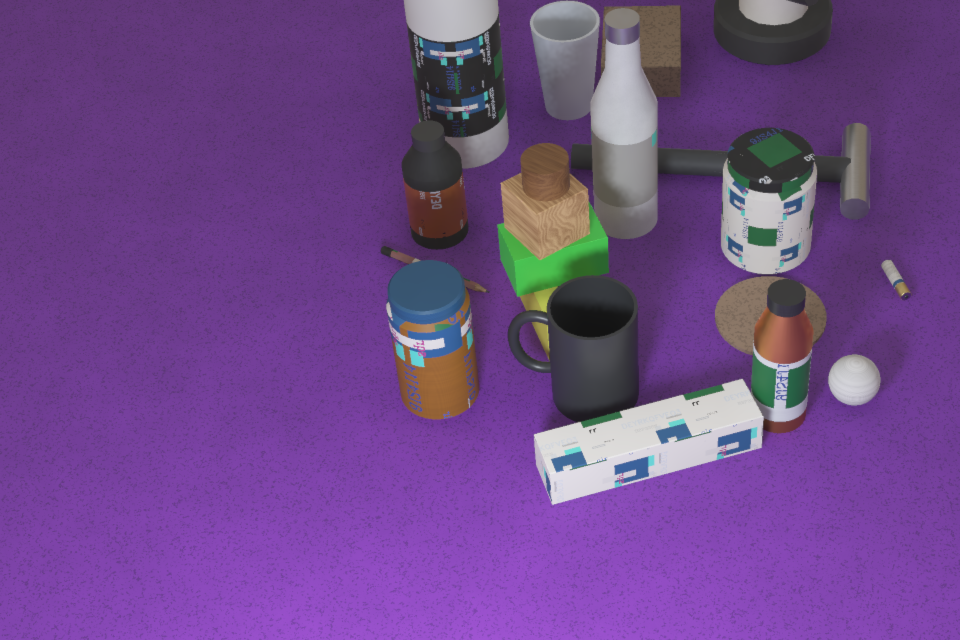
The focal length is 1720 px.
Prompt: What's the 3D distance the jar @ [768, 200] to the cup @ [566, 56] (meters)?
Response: The estimated distance from the cup @ [566, 56] to the jar @ [768, 200] is 0.29 meters.

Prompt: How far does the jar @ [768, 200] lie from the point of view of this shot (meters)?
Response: The jar @ [768, 200] is at a depth of 1.50 meters.

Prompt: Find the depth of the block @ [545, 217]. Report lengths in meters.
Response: The block @ [545, 217] is at a depth of 1.44 meters.

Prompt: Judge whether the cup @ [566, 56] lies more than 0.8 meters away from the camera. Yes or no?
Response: Yes

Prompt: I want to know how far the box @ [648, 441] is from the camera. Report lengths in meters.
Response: The distance from the camera to the box @ [648, 441] is 1.39 meters.

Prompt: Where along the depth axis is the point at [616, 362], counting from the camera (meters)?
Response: Along the camera's viewing axis, the point at [616, 362] is 1.41 meters out.

